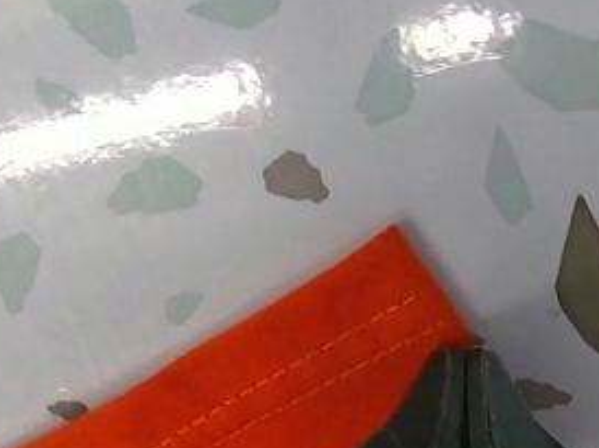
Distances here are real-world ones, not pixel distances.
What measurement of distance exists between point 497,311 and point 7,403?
96mm

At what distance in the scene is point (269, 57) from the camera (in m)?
0.14

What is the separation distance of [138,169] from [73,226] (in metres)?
0.02

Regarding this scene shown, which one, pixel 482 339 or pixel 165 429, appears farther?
pixel 165 429

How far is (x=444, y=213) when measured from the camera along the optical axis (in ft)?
0.47

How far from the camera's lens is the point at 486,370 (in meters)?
0.13

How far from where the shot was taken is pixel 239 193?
15.2cm

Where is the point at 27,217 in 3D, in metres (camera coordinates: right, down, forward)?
(-0.047, -0.001, 0.165)

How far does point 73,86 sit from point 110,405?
59 mm

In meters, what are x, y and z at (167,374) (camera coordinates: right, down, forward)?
(-0.024, 0.028, 0.165)

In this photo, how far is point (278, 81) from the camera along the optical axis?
0.476 ft

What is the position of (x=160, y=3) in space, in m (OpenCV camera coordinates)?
(-0.022, -0.035, 0.147)

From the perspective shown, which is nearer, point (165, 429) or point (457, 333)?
point (457, 333)

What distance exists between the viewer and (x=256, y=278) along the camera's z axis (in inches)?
6.11

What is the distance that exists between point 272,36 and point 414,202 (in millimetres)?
35

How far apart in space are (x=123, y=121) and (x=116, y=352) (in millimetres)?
43

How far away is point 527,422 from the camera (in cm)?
10.2

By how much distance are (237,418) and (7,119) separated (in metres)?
0.07

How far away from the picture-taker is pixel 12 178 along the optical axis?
0.536 ft

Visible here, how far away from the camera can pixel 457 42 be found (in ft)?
0.44
